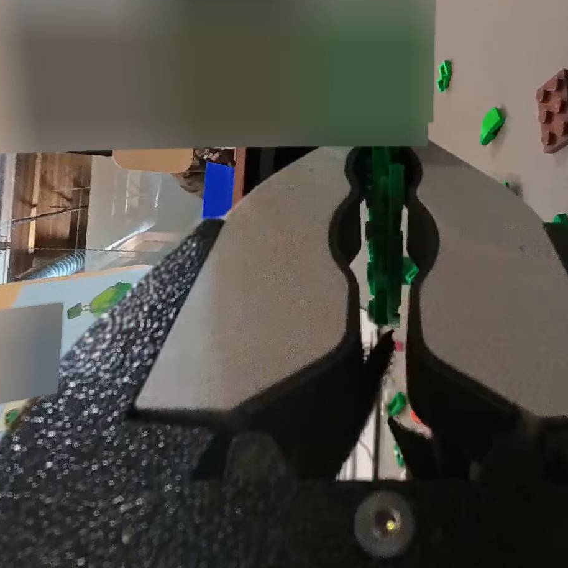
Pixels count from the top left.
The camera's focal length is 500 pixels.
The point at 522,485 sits 55 mm from the camera.
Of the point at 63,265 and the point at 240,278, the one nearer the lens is the point at 240,278.
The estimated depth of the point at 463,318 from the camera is 75 mm.
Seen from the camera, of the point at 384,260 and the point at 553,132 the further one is the point at 553,132.
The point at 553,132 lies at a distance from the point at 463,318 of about 108 mm.
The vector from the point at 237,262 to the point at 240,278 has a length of 4 mm.
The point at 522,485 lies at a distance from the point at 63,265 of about 4490 mm.
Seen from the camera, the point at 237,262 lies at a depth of 90 mm.
